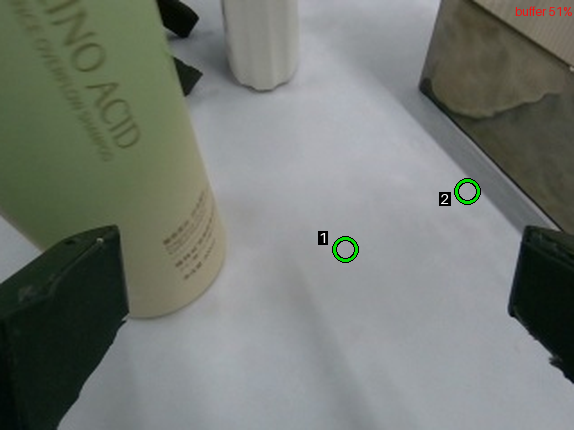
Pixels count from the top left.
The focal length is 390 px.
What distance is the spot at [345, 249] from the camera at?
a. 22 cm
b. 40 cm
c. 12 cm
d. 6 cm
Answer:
a
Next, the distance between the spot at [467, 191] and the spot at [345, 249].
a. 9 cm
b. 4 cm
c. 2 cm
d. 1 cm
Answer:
a
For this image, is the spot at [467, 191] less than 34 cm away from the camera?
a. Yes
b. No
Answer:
a
